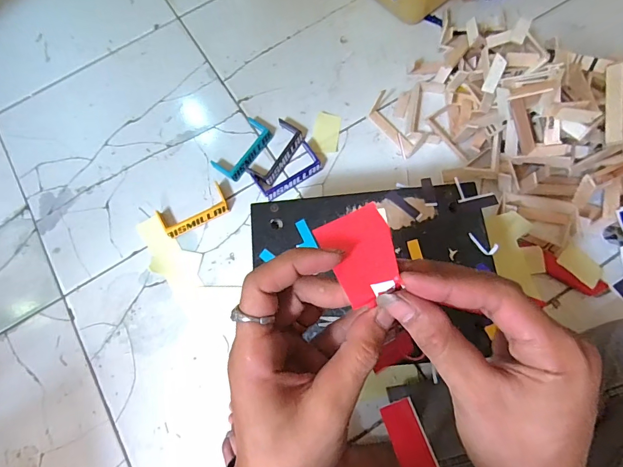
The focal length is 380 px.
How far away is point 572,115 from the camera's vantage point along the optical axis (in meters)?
0.494

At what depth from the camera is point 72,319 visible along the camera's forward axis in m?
0.569

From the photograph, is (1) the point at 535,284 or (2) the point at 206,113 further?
(2) the point at 206,113

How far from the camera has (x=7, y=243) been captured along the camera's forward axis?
0.612 meters

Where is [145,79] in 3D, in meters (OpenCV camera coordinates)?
(-0.304, -0.282, 0.687)

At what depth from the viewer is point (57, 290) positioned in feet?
1.923

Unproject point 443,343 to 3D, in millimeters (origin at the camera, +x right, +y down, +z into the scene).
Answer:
(66, 55, 191)

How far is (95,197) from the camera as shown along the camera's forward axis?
24.80 inches

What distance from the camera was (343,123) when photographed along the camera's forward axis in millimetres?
643

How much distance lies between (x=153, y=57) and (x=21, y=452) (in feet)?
2.183

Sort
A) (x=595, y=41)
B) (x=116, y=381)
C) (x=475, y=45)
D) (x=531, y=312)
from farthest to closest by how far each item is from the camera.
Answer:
(x=595, y=41)
(x=475, y=45)
(x=116, y=381)
(x=531, y=312)

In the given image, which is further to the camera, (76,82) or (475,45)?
(76,82)

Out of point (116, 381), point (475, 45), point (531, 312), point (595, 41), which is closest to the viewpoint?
point (531, 312)

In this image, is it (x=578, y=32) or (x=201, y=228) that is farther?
(x=578, y=32)

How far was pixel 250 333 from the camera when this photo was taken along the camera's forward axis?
191 mm

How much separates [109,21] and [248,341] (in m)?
0.798

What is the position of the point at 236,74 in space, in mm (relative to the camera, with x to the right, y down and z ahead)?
(-136, -287, 680)

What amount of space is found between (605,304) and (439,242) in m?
0.296

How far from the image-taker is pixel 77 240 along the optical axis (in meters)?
0.610

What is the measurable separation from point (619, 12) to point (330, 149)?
1.858 ft

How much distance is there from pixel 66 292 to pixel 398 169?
1.832 feet

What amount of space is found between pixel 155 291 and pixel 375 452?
378mm

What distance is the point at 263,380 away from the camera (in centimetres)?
18.9
